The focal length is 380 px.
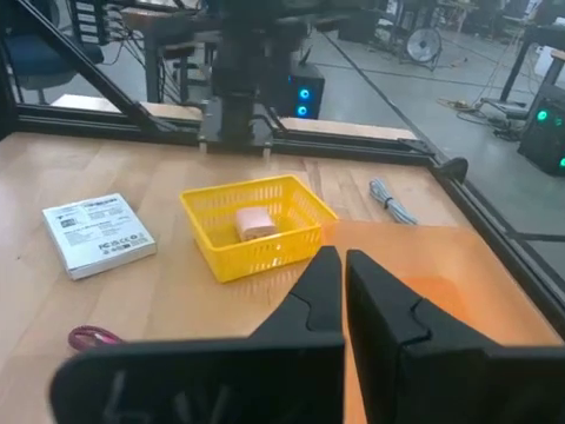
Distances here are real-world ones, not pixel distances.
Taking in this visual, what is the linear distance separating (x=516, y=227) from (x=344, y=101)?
220.9cm

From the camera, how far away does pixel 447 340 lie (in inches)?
2.34

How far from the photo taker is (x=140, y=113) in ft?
2.096

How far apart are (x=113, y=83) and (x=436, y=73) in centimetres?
507.9

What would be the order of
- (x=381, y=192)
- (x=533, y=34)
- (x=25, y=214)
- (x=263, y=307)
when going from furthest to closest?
(x=533, y=34)
(x=381, y=192)
(x=25, y=214)
(x=263, y=307)

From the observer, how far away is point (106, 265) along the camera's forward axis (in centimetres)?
40.3

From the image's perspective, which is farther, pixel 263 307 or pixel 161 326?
pixel 263 307

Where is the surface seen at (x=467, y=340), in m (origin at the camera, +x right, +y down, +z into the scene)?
(0.030, 0.021, 0.059)

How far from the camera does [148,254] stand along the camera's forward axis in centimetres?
43.0

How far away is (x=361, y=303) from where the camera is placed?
0.275 feet

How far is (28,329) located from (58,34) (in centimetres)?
43.5

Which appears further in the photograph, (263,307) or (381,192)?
(381,192)

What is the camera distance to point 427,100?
4.375 meters

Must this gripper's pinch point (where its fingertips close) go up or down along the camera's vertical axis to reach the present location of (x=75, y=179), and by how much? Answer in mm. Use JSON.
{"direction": "up", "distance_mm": 62}

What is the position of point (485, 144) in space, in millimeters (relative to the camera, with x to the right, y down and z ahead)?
(1928, -643, 3464)

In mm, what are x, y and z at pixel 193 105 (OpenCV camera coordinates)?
(-184, -223, 818)

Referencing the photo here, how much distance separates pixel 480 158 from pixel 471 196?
9.630ft

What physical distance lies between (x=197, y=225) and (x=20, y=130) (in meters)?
0.430

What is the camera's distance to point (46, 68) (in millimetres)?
2111

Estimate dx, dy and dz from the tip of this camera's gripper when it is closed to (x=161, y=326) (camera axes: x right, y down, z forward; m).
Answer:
(-0.128, 0.085, 0.246)

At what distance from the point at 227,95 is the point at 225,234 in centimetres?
26.9

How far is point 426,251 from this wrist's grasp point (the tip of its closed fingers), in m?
0.359

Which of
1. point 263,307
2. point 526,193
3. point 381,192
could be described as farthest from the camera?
point 526,193

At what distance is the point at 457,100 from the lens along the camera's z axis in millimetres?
4363

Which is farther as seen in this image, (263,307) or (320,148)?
(320,148)

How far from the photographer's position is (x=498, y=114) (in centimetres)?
394.7

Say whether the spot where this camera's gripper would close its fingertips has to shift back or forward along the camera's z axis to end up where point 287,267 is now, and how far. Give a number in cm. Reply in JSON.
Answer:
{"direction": "forward", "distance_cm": 33.1}
